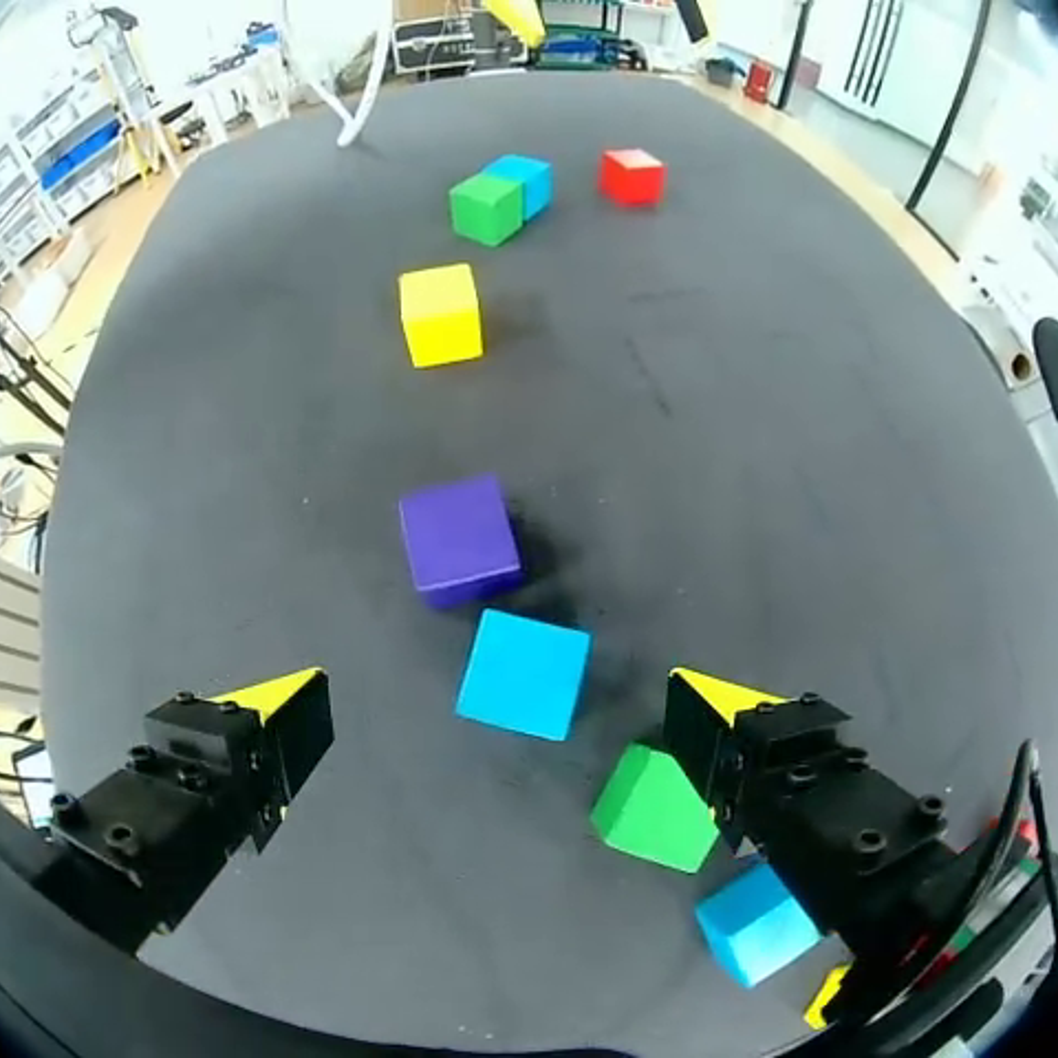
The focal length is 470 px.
Work out how far the green cube at (651, 807) is from the purple cube at (457, 538). A rough figure will do.
about 92 millimetres
how wide is the blue cube at (525, 673), more than 10 millimetres?
yes
Range to the blue cube at (525, 673)? A rough figure will do.
about 116 millimetres
